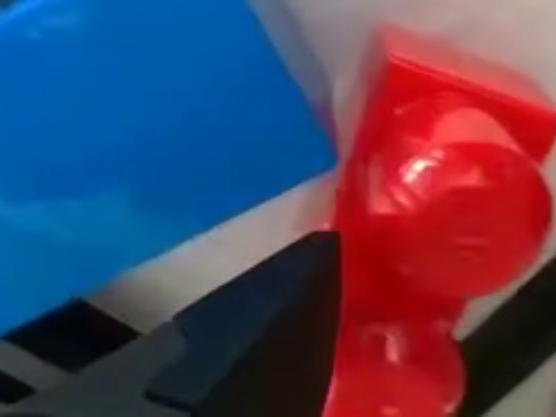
The camera is separated from the surface at (386,368) by 0.129 m.
The camera is separated from the surface at (527,57) by 0.127 m.
The camera is separated from the surface at (489,404) by 0.167 m.
The camera is separated from the surface at (377,7) by 0.124 m.
The camera is separated from the surface at (214,304) by 0.083 m.
The camera is separated from the surface at (430,316) by 0.129 m.
Along the camera's viewing axis, the surface at (498,390) is 0.167 m out.
